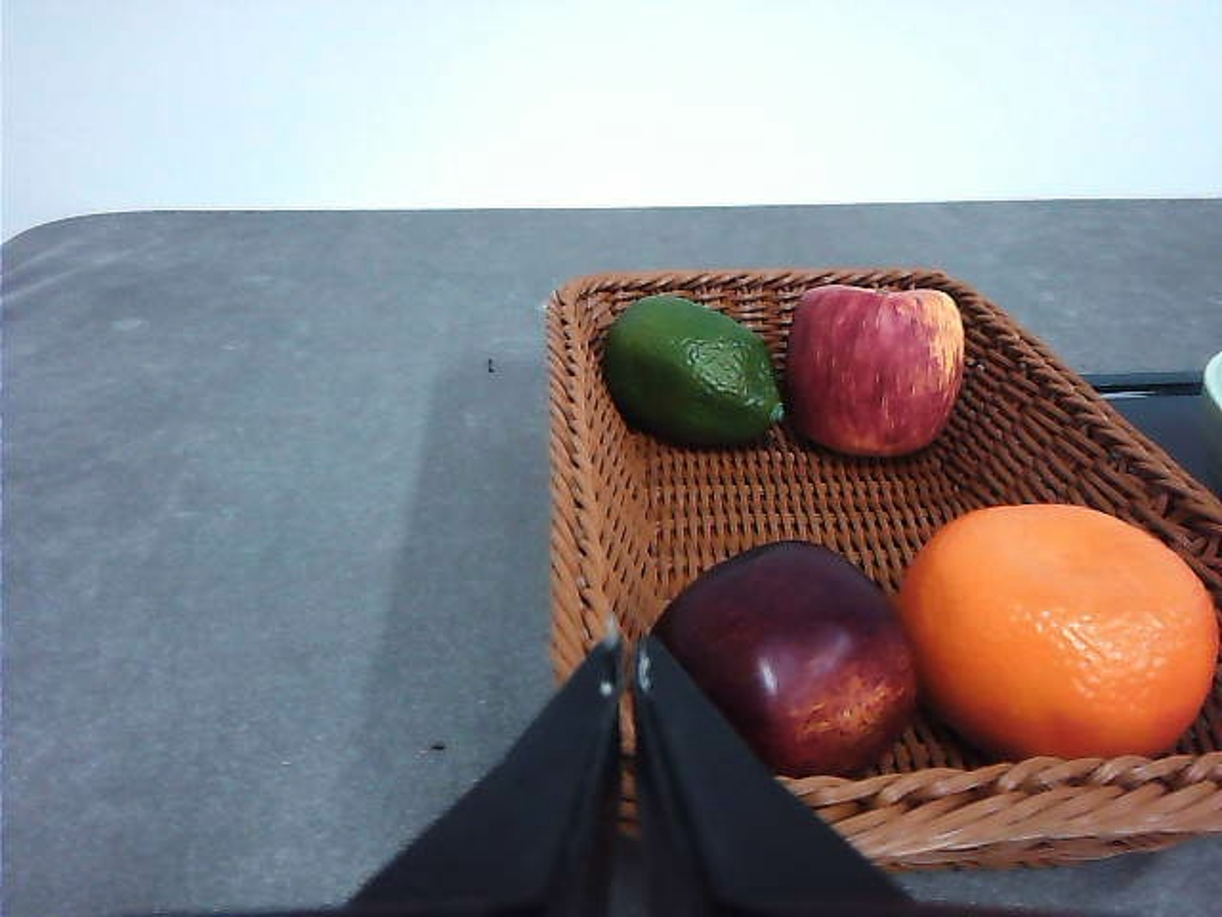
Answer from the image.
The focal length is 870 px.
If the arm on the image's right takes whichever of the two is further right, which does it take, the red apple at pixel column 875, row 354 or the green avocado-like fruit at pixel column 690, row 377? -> The red apple
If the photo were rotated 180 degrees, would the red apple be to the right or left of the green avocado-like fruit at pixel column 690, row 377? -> Left
